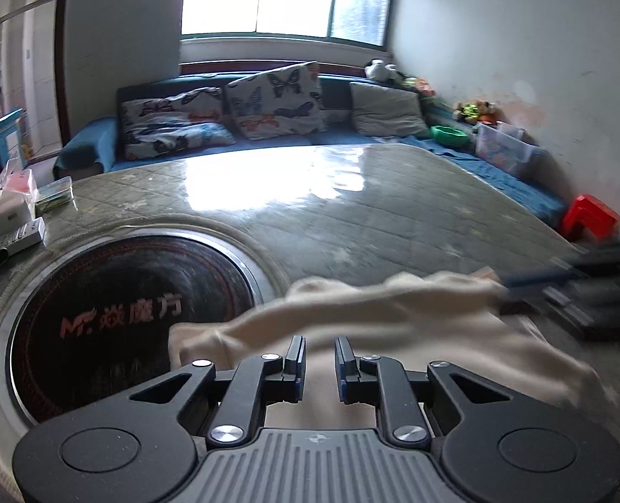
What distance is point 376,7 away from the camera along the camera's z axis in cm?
231.2

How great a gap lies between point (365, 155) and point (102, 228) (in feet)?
1.478

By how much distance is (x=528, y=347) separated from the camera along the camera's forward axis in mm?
169

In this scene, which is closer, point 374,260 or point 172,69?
point 374,260

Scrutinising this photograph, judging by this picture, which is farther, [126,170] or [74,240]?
[126,170]

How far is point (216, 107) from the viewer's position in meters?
1.599

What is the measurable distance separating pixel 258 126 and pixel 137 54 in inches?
36.10

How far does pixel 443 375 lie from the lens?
8.5 cm

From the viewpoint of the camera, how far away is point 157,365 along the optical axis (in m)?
0.176

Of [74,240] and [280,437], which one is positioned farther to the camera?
[74,240]

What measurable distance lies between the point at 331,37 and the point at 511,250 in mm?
2852

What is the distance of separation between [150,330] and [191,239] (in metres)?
0.115

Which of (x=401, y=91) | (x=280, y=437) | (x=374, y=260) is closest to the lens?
(x=280, y=437)

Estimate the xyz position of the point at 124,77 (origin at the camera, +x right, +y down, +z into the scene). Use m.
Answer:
(-1.102, -1.047, 1.397)

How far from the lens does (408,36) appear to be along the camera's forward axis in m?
2.300

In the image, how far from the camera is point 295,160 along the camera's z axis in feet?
1.596

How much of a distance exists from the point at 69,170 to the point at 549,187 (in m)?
2.554

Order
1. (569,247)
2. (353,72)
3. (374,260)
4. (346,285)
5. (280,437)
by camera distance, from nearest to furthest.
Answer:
1. (280,437)
2. (346,285)
3. (374,260)
4. (569,247)
5. (353,72)

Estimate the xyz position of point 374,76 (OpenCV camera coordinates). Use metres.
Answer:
(0.482, -1.341, 2.071)

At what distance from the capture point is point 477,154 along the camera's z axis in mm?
1800

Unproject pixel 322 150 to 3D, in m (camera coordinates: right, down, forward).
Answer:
(0.021, -0.184, 0.546)

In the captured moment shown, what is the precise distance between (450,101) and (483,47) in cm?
58.4

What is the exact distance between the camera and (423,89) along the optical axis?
7.142 ft
